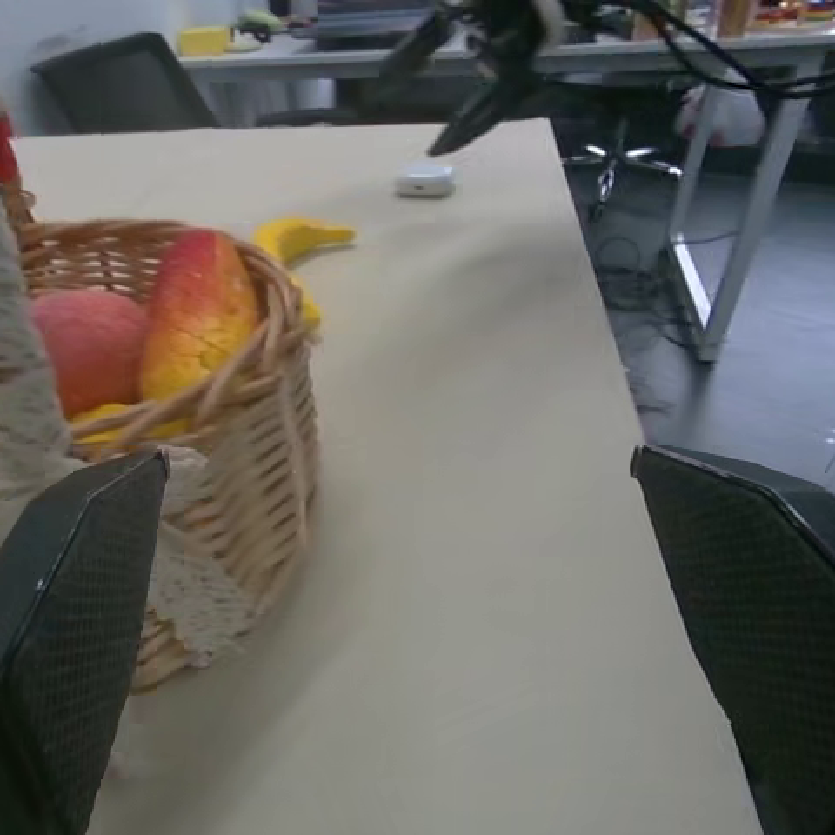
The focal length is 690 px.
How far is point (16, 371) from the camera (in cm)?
14.7
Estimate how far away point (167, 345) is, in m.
0.251
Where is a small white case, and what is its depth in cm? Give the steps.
Position in the image: (423, 176)
Endpoints: (397, 179), (454, 179)
Apparent size = 454 - 397 = 57 px
Actual size ≈ 5.0 cm
Distance from the camera = focal length · actual size / apparent size = 690 · 5.0 / 57 = 60.5 cm
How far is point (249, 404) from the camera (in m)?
0.199
